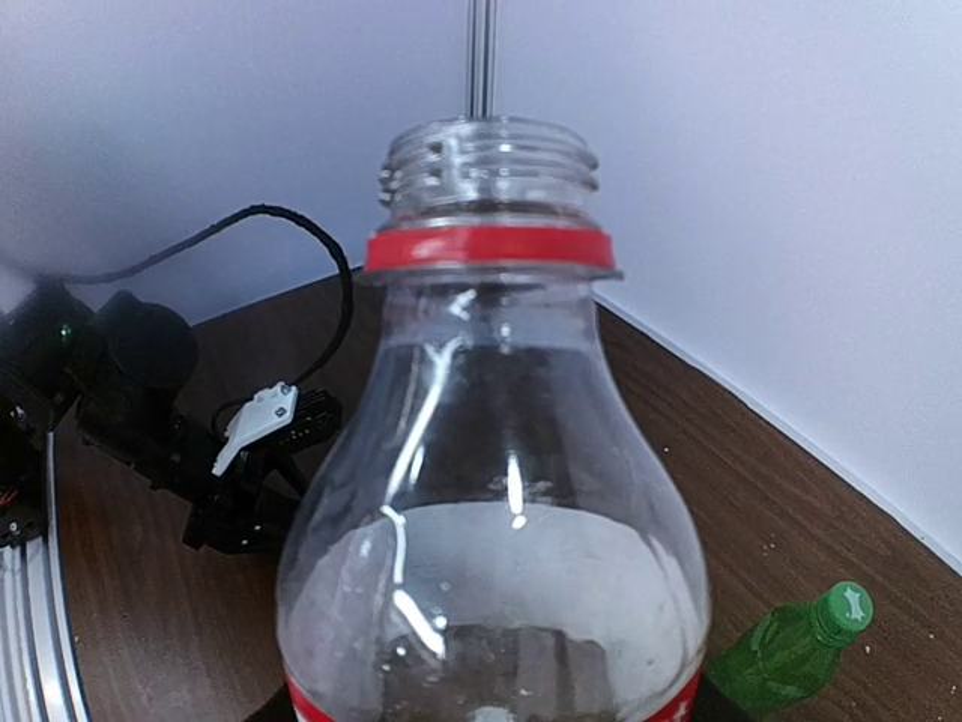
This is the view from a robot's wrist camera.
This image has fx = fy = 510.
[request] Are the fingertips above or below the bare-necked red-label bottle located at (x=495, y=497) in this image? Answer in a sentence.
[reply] The fingertips appear below the bare-necked red-label bottle located at (x=495, y=497) in the image.
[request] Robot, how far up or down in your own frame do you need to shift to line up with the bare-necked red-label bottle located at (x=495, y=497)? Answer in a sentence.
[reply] For the arm to point straight at the bare-necked red-label bottle located at (x=495, y=497), its up/down shift in the gripper's own frame is 4.5 centimetres up.
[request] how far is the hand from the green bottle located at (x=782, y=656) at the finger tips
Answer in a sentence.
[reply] The gap between the jaw tips and the green bottle located at (x=782, y=656) is about 22.7 centimetres.
